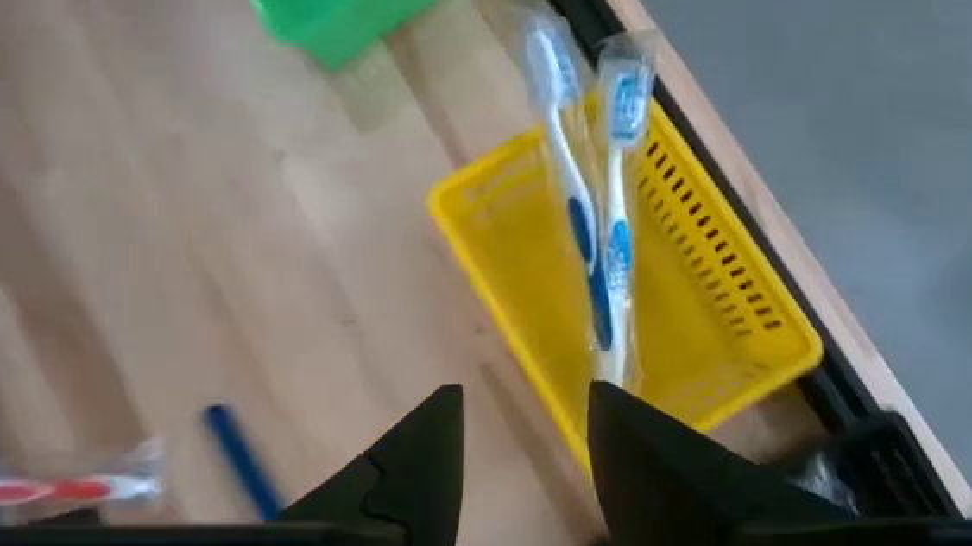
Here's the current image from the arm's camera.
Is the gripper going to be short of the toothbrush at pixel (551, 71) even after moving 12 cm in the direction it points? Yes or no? yes
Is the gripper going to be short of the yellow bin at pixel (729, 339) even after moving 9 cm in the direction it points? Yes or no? yes
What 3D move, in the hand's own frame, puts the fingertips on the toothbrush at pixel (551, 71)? right 19 mm, up 66 mm, forward 157 mm
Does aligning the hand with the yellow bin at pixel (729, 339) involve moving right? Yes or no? yes
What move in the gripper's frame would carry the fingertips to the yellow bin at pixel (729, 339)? right 115 mm, down 58 mm, forward 161 mm
